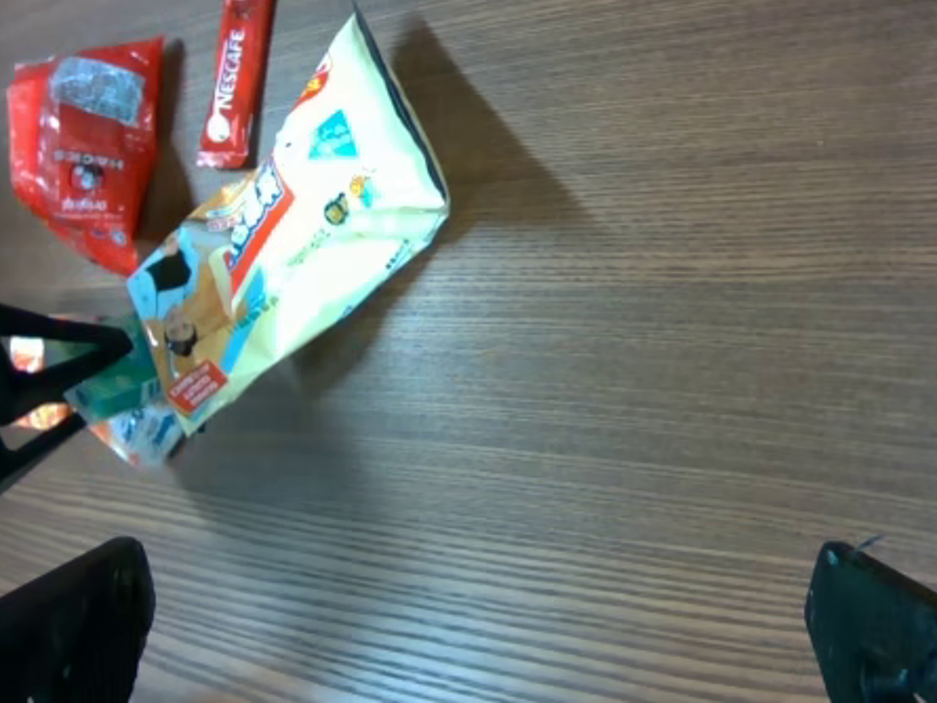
If the hand keeps moving straight where it points, how far until the fingertips are level with the snack bag at (302, 236)? In centimeters, please. No need to be exact.

~24 centimeters

quick check: the snack bag at (302, 236) left or right of the tool tip

left

